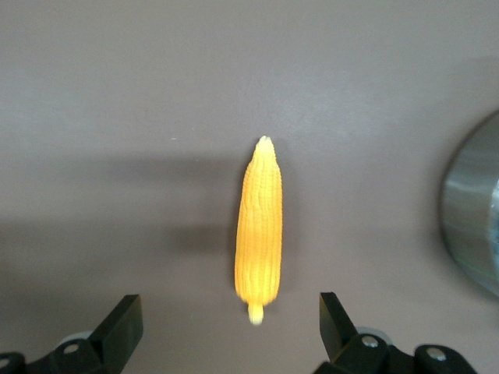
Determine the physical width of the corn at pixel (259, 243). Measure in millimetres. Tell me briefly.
Side to side, the width of the corn at pixel (259, 243) is about 46mm.
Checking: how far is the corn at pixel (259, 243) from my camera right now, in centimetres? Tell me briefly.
The camera sees the corn at pixel (259, 243) at a depth of 30.2cm.
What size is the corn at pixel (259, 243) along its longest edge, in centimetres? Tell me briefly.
The true length of the corn at pixel (259, 243), not its pixel size, is 21.2cm.
